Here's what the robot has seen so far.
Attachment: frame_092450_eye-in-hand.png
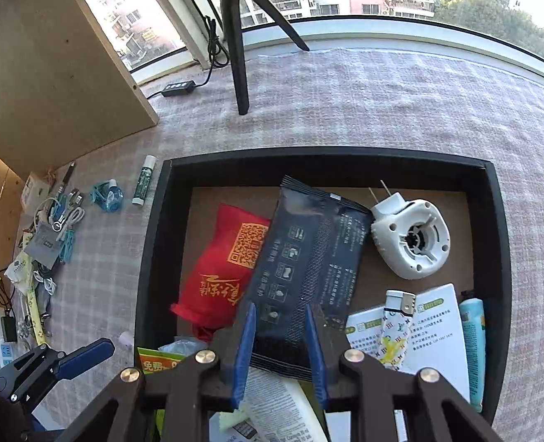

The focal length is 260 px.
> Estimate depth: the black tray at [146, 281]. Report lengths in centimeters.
20.0
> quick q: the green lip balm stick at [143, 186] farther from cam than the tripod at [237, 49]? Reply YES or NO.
YES
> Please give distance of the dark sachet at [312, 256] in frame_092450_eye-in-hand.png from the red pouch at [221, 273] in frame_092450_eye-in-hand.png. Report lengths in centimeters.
6.8
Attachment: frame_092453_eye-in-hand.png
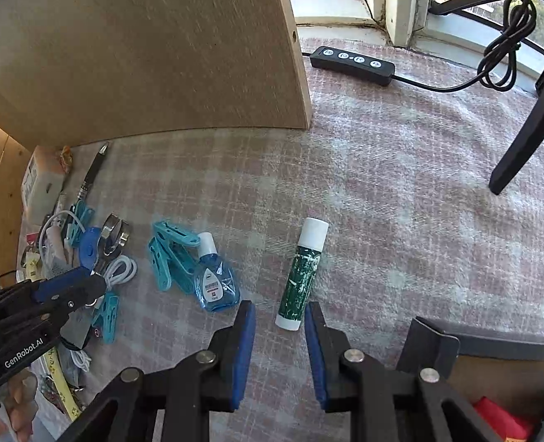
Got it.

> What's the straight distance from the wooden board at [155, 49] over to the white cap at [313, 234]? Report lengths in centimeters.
15.7
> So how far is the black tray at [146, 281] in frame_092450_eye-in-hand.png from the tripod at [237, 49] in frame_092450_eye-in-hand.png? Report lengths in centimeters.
25.9
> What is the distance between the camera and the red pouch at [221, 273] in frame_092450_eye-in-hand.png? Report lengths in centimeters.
18.6
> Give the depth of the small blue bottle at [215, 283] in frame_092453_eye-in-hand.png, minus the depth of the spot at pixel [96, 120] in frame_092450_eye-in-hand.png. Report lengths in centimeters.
-16.5
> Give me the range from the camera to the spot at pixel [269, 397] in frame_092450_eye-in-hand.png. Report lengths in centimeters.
14.9
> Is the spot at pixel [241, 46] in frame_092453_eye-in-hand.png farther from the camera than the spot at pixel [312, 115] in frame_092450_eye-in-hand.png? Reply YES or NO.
NO
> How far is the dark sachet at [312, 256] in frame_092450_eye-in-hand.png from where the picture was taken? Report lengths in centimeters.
17.8
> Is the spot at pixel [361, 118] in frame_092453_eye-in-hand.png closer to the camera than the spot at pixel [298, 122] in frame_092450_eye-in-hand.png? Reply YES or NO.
YES
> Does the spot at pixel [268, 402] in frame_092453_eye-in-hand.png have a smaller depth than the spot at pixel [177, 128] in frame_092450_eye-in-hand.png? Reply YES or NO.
YES
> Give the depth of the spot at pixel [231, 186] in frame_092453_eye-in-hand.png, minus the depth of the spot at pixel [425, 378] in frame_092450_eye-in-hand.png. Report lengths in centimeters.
13.0
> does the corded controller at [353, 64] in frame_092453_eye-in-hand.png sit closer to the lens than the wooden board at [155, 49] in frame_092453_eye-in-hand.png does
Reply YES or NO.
NO
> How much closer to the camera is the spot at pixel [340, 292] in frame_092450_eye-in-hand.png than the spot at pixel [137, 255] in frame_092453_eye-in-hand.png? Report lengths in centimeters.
3.6
